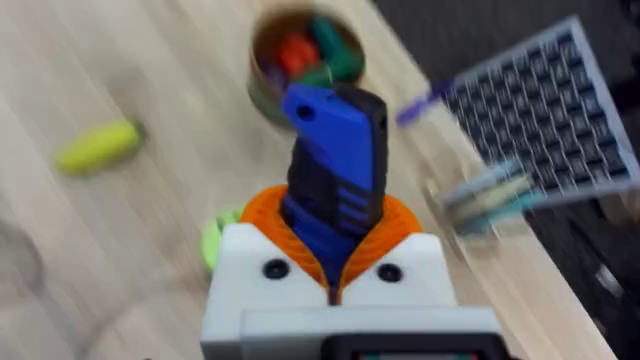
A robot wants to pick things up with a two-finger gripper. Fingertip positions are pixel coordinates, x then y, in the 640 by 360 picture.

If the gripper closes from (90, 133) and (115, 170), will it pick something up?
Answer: Yes

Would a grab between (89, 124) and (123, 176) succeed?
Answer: Yes

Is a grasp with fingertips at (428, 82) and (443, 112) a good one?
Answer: Yes

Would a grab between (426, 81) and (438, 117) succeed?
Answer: Yes

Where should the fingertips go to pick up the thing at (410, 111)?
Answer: [[423, 88], [435, 111]]

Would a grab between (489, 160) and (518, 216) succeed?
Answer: Yes

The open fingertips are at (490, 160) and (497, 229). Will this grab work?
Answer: Yes

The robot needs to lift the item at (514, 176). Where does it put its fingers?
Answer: [[478, 165], [504, 224]]

